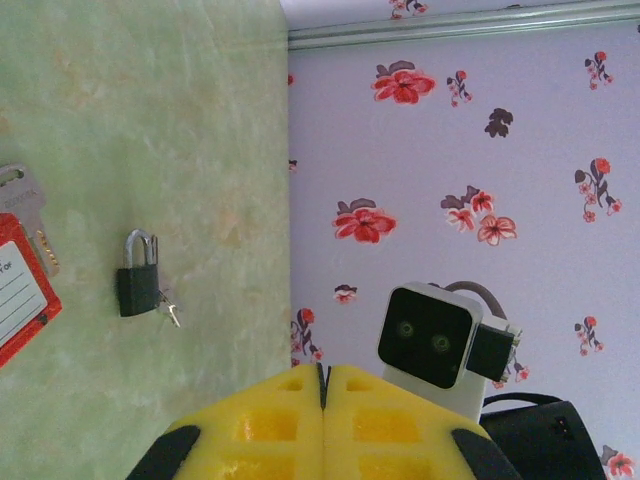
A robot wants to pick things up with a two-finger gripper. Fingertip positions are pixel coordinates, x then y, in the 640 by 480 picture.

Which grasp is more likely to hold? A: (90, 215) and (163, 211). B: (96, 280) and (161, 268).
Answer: B

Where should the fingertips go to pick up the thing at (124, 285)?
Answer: [[143, 326], [145, 215]]

